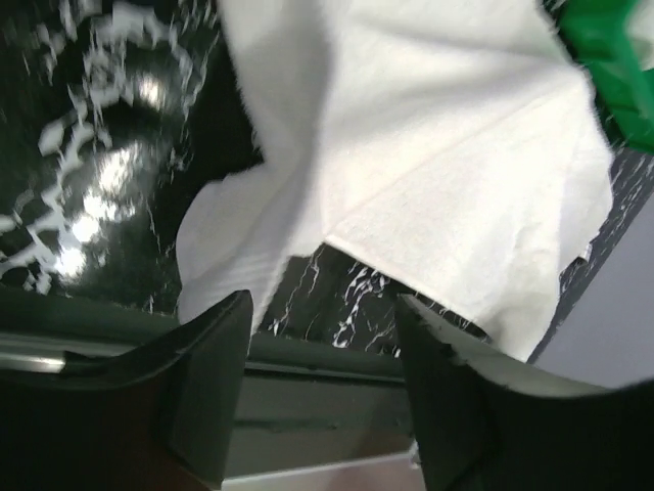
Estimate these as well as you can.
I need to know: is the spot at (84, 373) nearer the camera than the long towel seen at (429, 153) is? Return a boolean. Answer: true
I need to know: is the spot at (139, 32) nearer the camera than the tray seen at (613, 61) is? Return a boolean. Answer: true
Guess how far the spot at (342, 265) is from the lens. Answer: Estimated at 35.1 cm.
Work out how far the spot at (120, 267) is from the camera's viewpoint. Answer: Depth: 24.0 cm.
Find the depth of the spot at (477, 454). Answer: Roughly 6.5 cm from the viewpoint.
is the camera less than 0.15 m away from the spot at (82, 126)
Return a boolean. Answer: false
